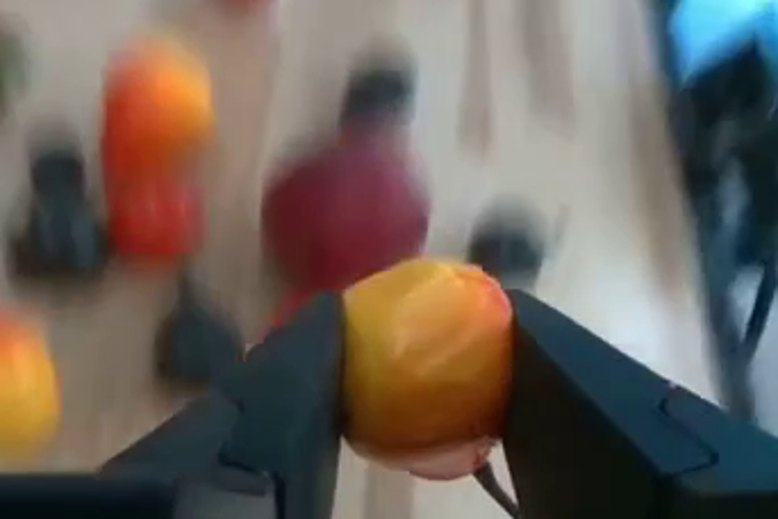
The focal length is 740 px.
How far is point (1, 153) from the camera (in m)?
0.201
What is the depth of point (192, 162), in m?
0.224
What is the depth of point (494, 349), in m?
0.092
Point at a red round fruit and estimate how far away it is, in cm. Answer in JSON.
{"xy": [155, 215], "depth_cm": 19.3}
